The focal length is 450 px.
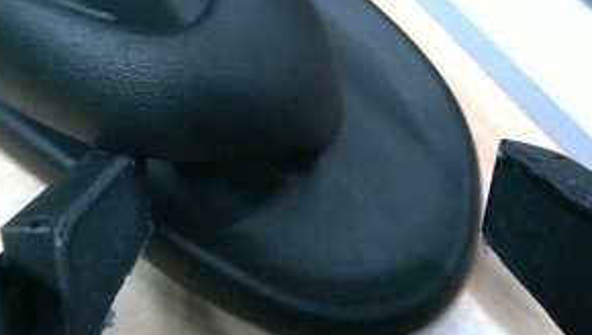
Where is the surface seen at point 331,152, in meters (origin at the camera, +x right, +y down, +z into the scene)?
(0.010, -0.005, 0.129)

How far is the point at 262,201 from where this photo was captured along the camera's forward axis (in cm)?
11.1

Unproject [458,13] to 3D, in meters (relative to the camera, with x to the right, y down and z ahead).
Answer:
(0.064, -0.061, 0.174)

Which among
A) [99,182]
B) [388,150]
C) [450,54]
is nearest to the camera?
[99,182]

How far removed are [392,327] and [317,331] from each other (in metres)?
0.020

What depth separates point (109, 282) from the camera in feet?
0.249

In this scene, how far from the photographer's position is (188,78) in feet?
0.252

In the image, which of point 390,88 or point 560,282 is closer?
point 560,282

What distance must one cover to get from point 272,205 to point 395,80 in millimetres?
73

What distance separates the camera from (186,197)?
10.2 centimetres

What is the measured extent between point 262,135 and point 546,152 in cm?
5.7

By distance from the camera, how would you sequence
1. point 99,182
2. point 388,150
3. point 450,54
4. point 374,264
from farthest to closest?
point 450,54 > point 388,150 > point 374,264 > point 99,182

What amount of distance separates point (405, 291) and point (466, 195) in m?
0.042

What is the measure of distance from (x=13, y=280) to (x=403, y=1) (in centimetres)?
17.1

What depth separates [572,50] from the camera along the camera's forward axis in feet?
0.597

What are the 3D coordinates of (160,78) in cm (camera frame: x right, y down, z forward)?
(-2.4, -1.5, 7.5)

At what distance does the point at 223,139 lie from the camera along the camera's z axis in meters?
0.086

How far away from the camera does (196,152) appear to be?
8.5 cm

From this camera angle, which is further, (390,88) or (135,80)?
(390,88)

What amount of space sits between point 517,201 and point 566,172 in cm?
1.0

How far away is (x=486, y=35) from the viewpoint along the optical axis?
17.1 centimetres

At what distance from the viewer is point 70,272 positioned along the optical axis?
2.52 inches

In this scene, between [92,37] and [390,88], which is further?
[390,88]
